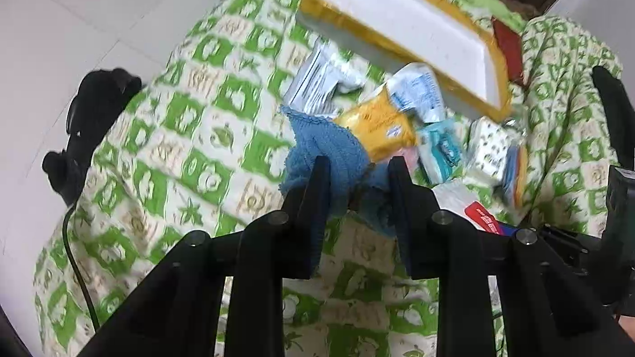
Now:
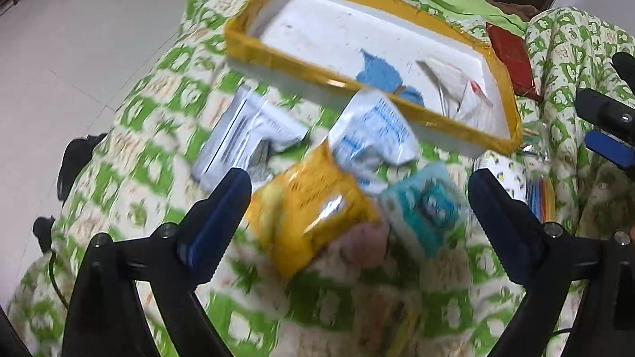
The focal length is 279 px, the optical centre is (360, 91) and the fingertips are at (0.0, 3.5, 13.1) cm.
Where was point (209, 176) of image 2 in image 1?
[294, 107]
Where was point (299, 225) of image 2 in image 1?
[369, 142]
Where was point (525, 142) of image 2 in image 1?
[510, 117]
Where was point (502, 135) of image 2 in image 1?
[495, 106]
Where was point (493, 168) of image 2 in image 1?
[485, 130]
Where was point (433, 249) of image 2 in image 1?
[445, 177]
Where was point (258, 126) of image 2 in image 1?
[331, 72]
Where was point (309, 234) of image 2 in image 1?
[375, 149]
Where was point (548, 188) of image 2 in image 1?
[523, 155]
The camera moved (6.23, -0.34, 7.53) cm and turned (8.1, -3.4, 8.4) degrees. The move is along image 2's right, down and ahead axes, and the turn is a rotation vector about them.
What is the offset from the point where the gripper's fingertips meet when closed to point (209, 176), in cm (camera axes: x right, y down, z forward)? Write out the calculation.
Same point in image 1: (294, 107)
Lens distortion: too large to triangulate
Depth ≈ 16.2 cm
Right of the camera ≈ -10.2 cm
Down from the camera ≈ 5.7 cm
Offset = (right, down, depth) − fingertips = (-10.2, 5.7, 16.2) − (0.0, 3.5, 13.1) = (-10.2, 2.2, 3.1) cm
Would the fingertips close on that exact spot? no
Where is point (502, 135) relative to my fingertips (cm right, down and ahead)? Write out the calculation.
Same point in image 1: (495, 106)
Lens distortion: too large to triangulate
Depth ≈ 25.3 cm
Right of the camera ≈ 14.3 cm
Down from the camera ≈ 4.4 cm
Offset = (right, down, depth) − fingertips = (14.3, 4.4, 25.3) − (0.0, 3.5, 13.1) = (14.3, 0.9, 12.2) cm
Would the fingertips close on that exact spot? no
